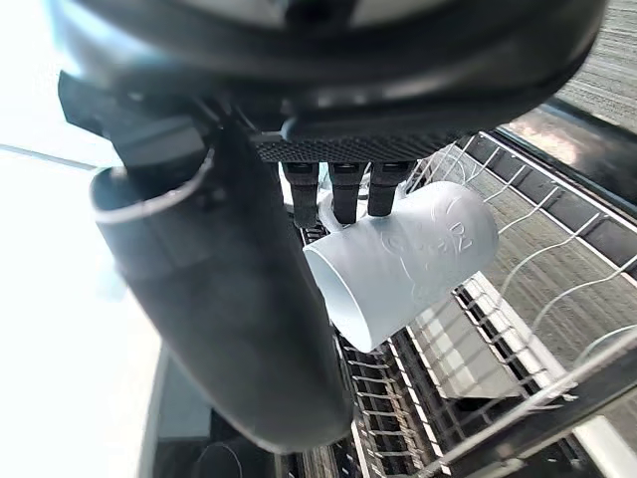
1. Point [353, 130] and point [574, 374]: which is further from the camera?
point [574, 374]
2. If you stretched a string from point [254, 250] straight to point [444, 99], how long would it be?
41 millimetres
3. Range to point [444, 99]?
51 millimetres
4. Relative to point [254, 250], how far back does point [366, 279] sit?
85 millimetres
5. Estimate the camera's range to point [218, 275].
48 millimetres
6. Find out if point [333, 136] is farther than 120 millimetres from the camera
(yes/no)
no
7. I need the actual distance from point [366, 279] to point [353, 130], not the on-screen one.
87 millimetres
